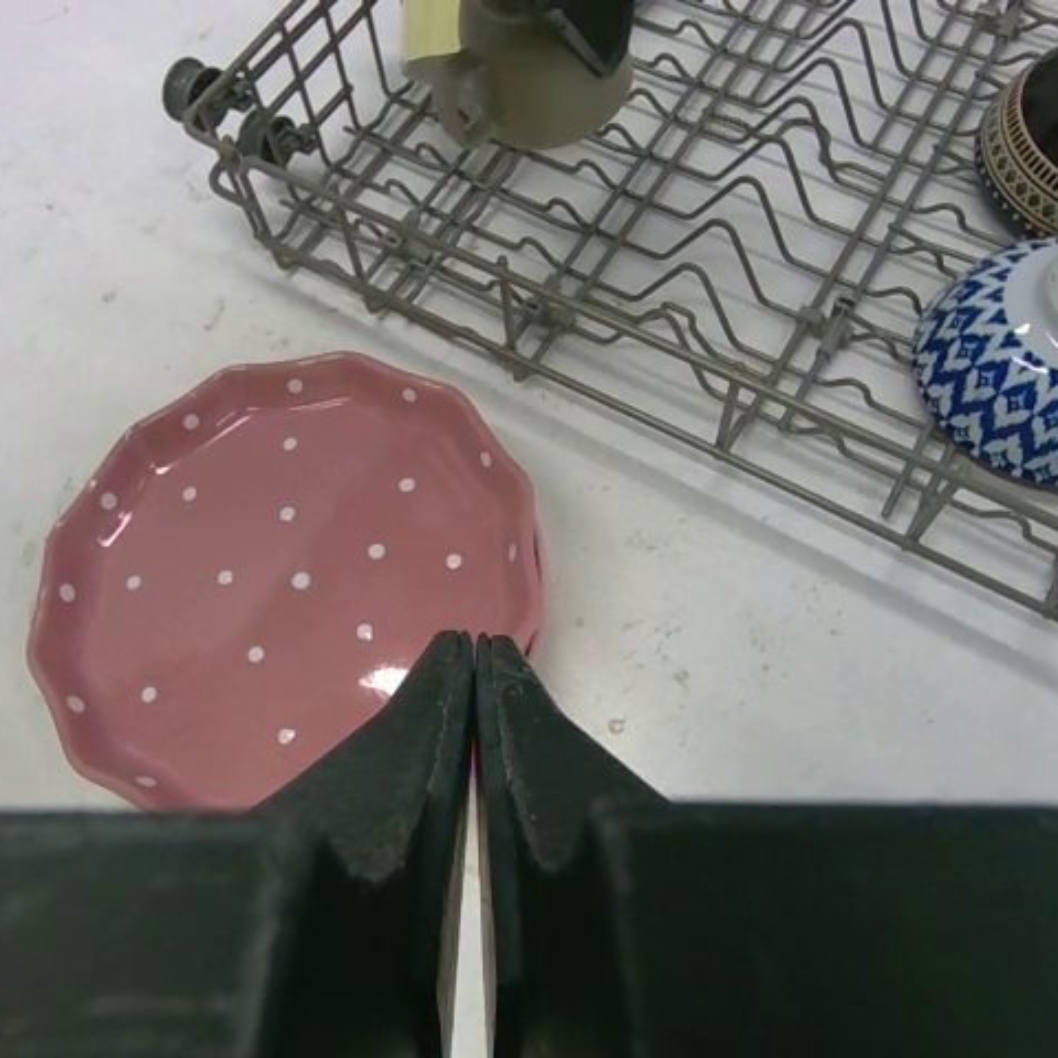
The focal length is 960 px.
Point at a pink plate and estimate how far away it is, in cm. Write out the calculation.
Pixel: (298, 527)
Opposite edges: (47, 700), (491, 439)
Apparent size = √((491 - 47)² + (700 - 439)²) = 515 px
Physical size ≈ 19.2 cm
Distance = focal length · physical size / apparent size = 960 · 19.2 / 515 = 35.8 cm
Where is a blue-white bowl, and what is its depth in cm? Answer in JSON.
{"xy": [1056, 342], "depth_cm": 37.8}
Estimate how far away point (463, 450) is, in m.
0.381
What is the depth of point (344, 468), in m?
0.391
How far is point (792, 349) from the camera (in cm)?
44.7
